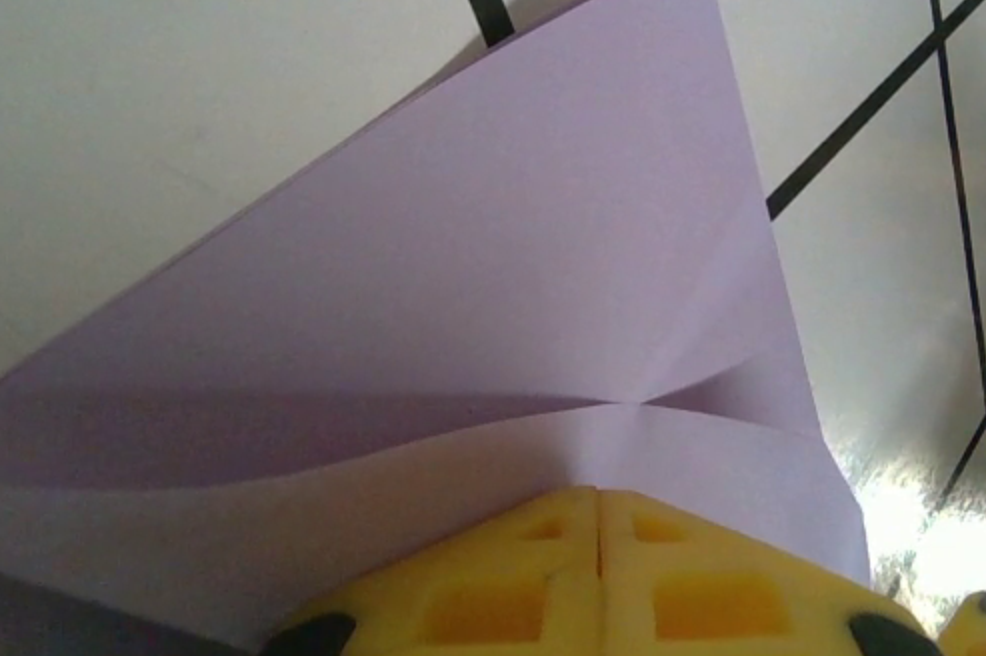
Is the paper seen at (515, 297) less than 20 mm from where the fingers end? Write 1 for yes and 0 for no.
0
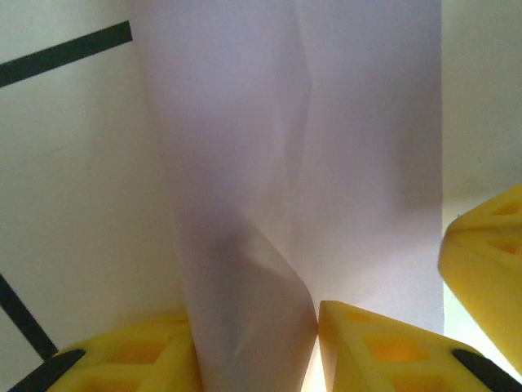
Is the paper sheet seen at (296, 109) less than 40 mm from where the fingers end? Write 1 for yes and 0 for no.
0
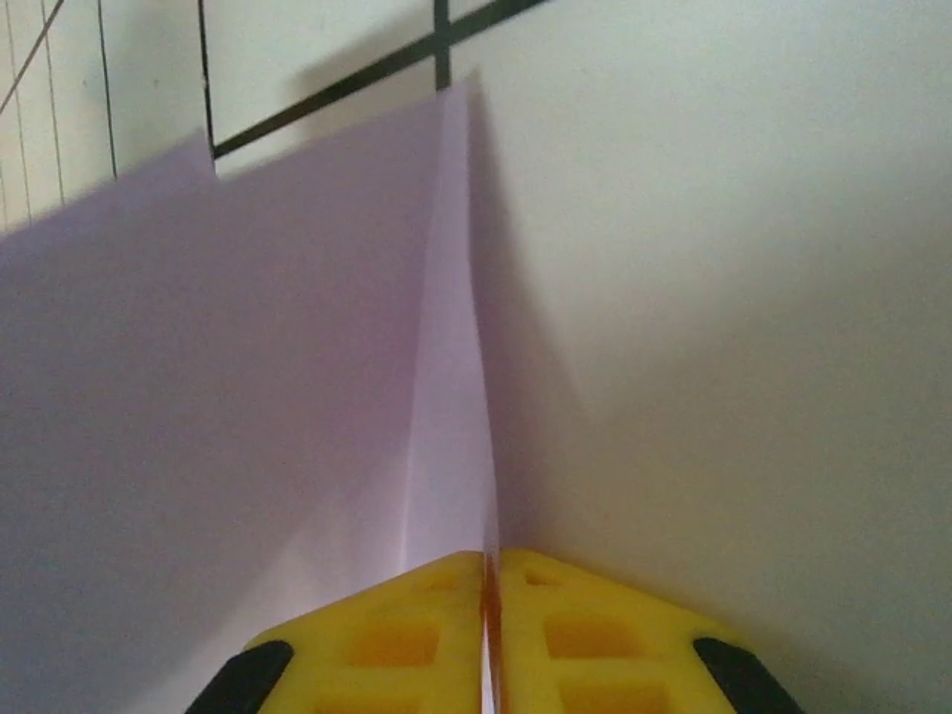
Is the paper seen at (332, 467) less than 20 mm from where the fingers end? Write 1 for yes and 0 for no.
0
